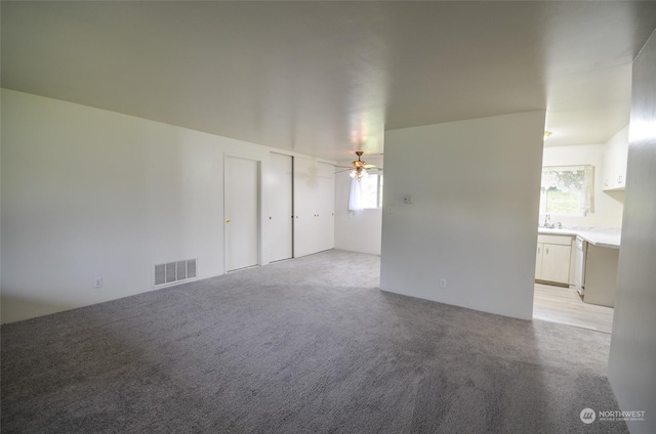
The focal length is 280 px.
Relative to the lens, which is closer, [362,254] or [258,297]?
[258,297]

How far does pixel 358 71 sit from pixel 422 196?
2147 millimetres

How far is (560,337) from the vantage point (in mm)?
2879

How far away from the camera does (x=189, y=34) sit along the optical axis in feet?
5.94

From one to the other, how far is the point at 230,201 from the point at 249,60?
11.0ft

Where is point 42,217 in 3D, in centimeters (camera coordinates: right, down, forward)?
(-314, 1, 310)

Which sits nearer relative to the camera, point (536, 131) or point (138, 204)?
point (536, 131)

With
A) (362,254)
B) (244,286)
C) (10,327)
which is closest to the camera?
(10,327)

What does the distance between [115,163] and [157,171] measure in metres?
0.51

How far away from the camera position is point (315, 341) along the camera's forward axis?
274 cm

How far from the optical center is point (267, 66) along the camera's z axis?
2.21 m

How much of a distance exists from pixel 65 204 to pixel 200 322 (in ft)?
6.85

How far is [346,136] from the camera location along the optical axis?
4.55 metres

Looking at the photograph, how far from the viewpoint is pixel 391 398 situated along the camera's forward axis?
1.95 meters

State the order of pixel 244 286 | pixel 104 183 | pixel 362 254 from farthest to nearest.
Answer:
pixel 362 254 > pixel 244 286 > pixel 104 183

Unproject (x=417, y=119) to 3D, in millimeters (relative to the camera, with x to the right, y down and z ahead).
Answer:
(1135, -1239, 3570)

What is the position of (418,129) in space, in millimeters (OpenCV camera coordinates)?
(1250, -1208, 3887)

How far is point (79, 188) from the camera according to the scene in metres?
3.33

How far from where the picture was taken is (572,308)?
12.0 ft

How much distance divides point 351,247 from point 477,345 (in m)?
4.85

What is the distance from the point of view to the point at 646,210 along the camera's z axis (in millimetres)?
1662

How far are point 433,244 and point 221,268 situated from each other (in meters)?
3.53

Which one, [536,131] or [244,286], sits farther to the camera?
[244,286]
